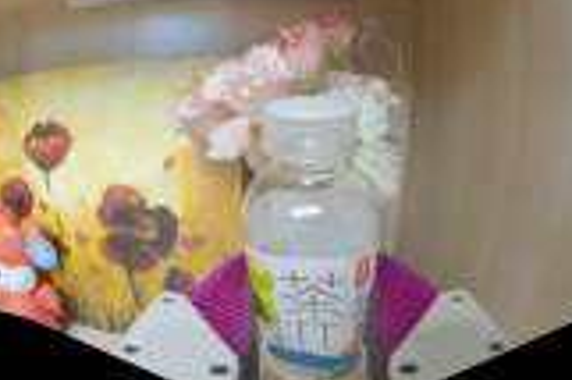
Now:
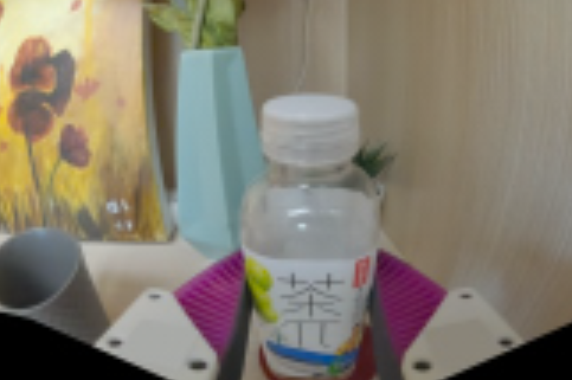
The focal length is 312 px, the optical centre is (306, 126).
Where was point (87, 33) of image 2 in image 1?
[186, 195]
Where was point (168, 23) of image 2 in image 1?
hidden
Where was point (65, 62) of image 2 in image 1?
[166, 216]
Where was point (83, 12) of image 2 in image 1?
[179, 173]
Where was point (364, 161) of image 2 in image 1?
hidden
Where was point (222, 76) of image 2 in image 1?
hidden
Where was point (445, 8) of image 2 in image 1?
[491, 226]
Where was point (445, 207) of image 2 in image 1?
hidden
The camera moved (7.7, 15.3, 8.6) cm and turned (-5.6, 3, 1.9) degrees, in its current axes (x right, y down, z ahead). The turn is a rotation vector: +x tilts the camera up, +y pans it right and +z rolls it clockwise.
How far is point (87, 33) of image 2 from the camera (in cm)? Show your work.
Match in image 1: (186, 195)
Lens distortion: too large to triangulate
Depth by eye ≈ 26.0 cm
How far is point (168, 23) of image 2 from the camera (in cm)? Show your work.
Match in image 1: hidden, so can't triangulate
Depth by eye ≈ 23.2 cm
